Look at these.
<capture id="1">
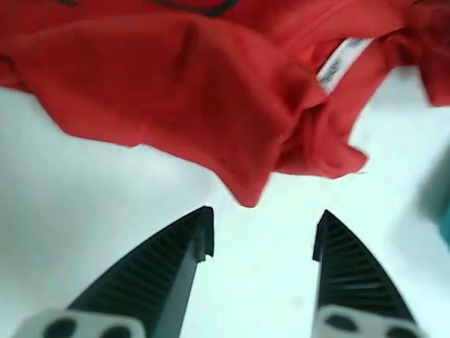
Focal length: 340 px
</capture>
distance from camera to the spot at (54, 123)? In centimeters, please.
It's roughly 17.3 cm from the lens.
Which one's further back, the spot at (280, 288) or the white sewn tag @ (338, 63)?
The spot at (280, 288) is the more distant one.
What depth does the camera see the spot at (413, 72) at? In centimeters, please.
15.8 cm from the camera.
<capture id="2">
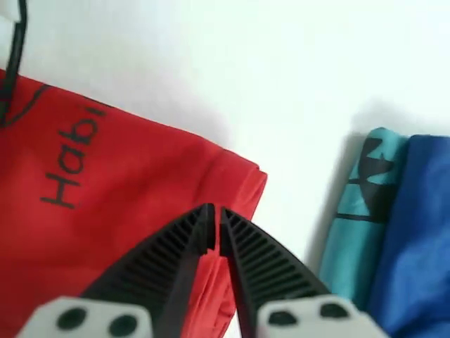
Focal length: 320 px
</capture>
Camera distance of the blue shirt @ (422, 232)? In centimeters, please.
The depth is 14.6 cm.
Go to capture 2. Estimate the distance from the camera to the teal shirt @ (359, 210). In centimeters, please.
Looks like 16.8 cm.
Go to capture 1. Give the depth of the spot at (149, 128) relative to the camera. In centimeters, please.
The camera is 16.5 cm from the spot at (149, 128).
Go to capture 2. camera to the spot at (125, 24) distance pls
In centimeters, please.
Around 16.8 cm.
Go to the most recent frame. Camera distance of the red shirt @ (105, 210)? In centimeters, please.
Maybe 16.4 cm.
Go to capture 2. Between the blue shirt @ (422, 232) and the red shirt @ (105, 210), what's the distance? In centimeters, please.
I'd say 15.3 cm.
